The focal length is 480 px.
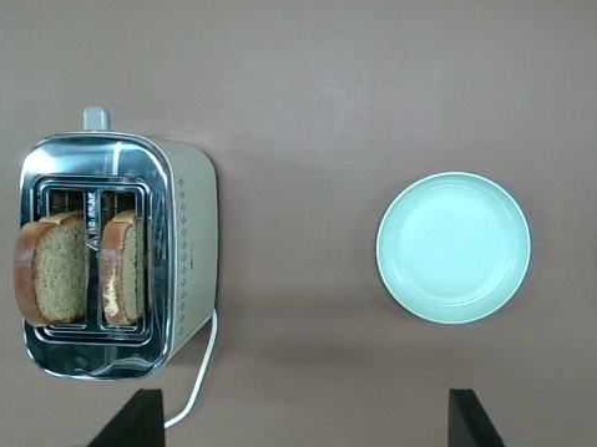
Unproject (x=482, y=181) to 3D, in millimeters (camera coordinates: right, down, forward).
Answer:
(237, -54, 602)

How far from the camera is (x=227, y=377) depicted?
0.683m

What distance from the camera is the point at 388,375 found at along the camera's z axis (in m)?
0.659

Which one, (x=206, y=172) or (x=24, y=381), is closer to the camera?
(x=206, y=172)

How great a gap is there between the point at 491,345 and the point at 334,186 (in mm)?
304

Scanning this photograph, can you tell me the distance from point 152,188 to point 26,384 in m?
0.427

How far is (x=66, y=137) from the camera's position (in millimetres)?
485

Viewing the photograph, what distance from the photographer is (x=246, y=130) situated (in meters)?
0.644

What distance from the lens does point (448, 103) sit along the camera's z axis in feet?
2.008

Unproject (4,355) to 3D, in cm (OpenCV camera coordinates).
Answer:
(-41.2, 18.6, 71.4)

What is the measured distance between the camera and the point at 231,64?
63.6cm

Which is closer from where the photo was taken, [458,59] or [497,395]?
[458,59]

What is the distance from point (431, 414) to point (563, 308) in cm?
23.1

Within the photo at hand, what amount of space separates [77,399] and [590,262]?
73.3cm

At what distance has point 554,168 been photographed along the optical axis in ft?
1.989

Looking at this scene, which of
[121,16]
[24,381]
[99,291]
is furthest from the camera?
[24,381]

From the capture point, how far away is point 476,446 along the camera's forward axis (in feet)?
0.375

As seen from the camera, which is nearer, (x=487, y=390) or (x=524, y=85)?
(x=524, y=85)

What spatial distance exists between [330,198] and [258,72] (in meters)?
0.190

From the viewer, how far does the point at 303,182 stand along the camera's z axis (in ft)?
2.110

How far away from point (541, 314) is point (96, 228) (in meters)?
0.556

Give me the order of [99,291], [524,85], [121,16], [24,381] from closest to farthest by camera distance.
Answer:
[99,291], [524,85], [121,16], [24,381]

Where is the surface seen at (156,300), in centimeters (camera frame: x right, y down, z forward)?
(-14.0, 7.6, 49.2)
